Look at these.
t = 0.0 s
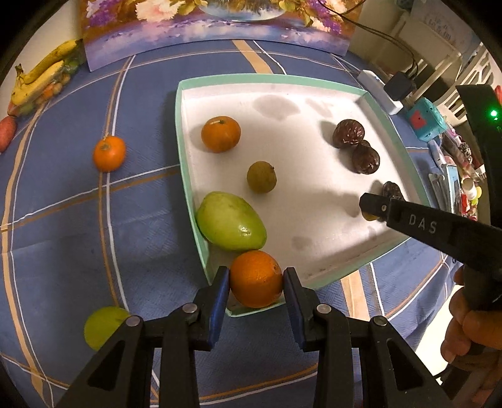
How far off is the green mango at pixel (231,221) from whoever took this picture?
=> 12.1 cm
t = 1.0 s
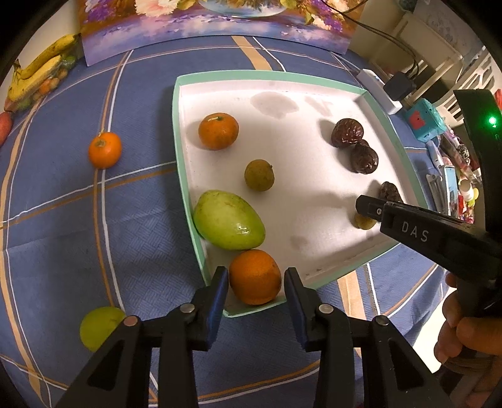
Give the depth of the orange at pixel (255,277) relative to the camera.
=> 11.1 cm
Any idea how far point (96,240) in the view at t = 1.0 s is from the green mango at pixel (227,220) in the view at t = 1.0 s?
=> 12.3 cm
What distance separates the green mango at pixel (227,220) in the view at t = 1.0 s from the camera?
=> 11.9 cm
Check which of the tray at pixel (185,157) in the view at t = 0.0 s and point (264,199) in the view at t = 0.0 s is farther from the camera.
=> point (264,199) in the view at t = 0.0 s
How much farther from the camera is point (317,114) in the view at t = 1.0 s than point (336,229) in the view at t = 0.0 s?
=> 3.7 cm
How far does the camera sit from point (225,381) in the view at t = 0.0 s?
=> 11.8 cm
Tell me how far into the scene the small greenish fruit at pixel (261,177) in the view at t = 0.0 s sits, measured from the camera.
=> 14.9 cm
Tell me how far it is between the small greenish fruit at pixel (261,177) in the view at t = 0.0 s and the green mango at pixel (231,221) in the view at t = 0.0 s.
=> 4.9 cm
